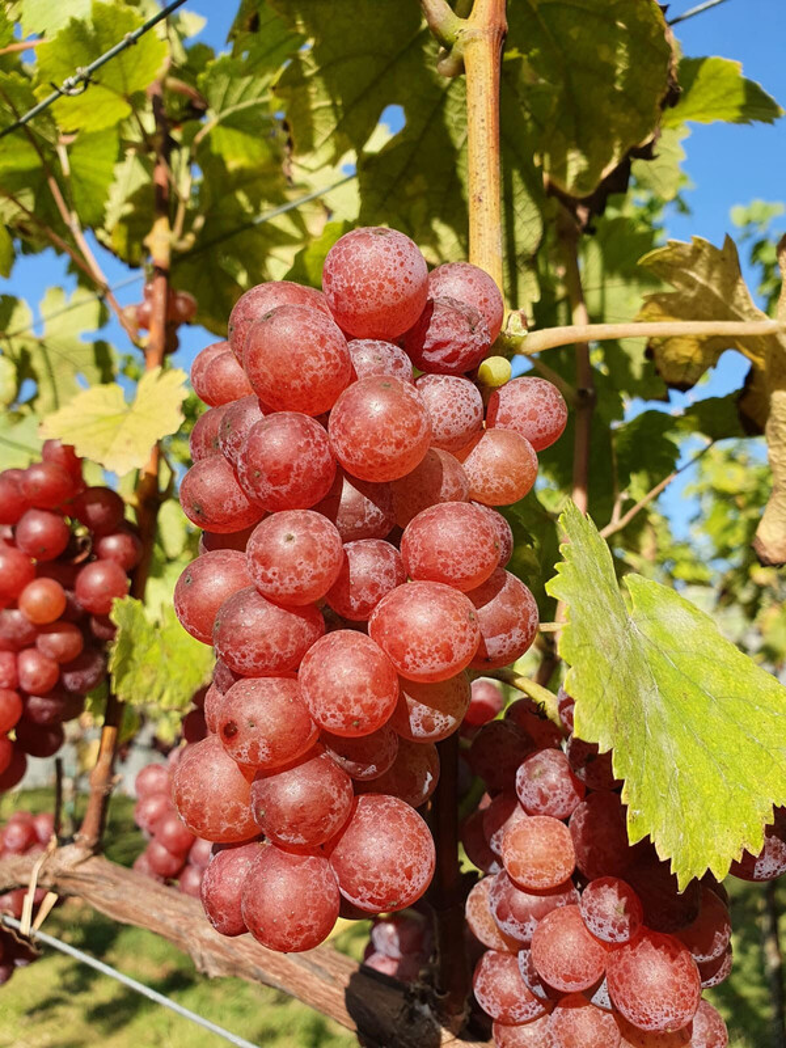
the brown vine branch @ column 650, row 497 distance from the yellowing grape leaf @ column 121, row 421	0.174 metres
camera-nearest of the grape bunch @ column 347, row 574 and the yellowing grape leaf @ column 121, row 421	The grape bunch
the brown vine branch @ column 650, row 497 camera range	0.383 metres
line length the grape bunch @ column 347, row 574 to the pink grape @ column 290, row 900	0.069 metres
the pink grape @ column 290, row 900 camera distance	0.240 metres
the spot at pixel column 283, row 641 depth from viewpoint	0.244 metres
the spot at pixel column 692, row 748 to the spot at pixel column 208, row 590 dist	0.111 metres
